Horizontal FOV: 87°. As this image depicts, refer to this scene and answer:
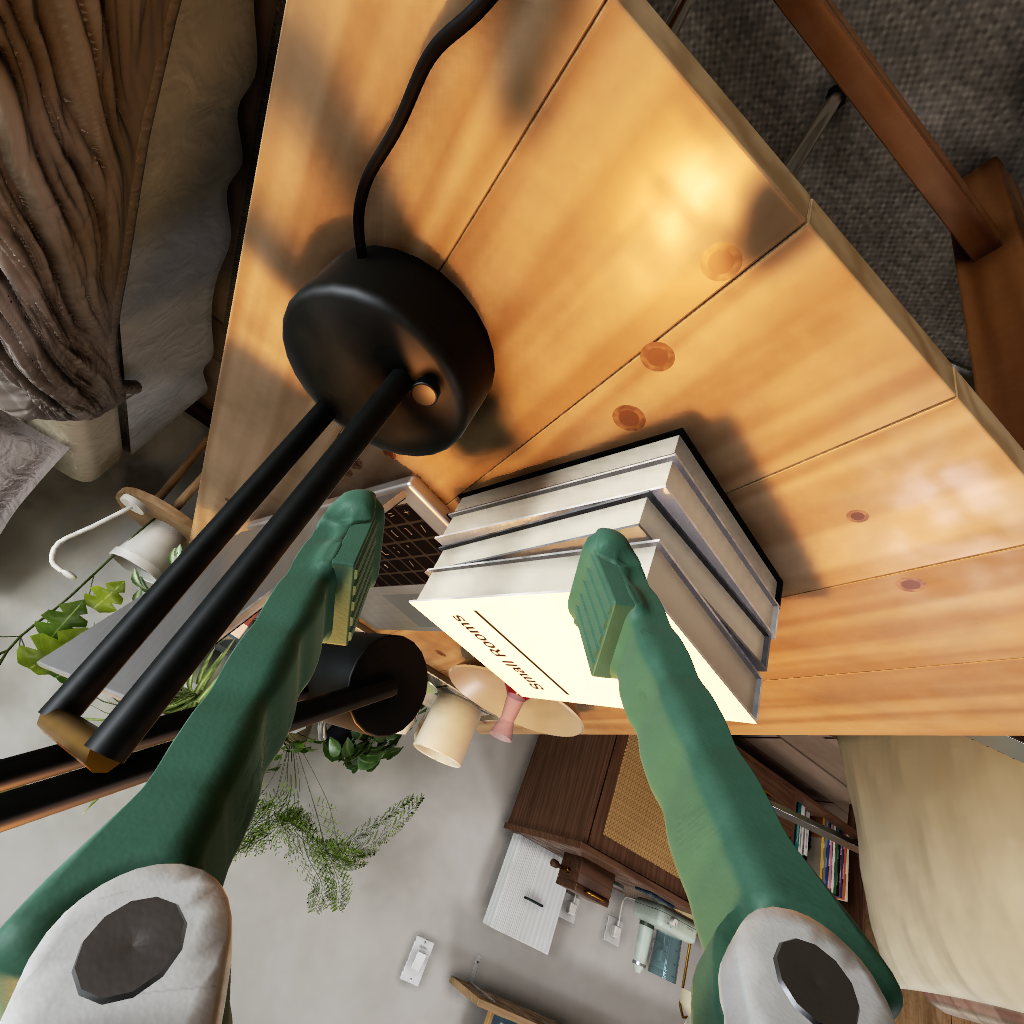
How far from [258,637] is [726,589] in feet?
0.86

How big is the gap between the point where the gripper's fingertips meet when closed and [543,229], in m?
0.15

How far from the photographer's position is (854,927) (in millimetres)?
74

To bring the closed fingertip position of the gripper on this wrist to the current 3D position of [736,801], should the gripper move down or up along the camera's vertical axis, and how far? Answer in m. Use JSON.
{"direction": "down", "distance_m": 0.033}

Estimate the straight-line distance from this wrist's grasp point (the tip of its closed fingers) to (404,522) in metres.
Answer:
0.29

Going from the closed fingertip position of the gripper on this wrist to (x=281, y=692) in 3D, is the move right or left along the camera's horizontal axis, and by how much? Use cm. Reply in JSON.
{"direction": "left", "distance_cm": 3.2}

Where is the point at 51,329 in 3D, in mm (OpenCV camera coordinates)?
(-792, -314, 932)

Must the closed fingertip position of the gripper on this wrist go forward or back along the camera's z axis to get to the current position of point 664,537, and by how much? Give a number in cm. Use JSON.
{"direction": "forward", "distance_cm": 9.7}

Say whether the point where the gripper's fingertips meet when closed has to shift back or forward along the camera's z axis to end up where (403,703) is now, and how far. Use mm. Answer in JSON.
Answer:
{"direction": "forward", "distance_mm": 91}

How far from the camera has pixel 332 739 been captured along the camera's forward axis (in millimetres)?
1533

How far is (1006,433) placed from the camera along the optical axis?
0.24 m

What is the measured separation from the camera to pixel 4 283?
813 millimetres

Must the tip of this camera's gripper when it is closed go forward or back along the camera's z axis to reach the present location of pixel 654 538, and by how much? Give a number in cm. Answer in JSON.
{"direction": "forward", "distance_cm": 9.1}

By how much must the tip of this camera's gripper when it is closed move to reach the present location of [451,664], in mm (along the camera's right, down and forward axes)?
(-74, 198, 579)

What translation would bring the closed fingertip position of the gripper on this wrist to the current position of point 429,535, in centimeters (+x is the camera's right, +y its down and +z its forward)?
(-6.0, 0.5, 28.5)

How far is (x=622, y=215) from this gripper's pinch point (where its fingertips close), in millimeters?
151

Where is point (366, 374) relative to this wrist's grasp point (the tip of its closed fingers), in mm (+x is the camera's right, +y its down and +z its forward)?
(-63, -84, 96)

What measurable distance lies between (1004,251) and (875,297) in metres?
0.57

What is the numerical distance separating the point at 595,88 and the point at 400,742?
2086 millimetres

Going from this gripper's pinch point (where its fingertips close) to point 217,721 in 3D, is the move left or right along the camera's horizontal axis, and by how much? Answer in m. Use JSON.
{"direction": "left", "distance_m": 0.036}
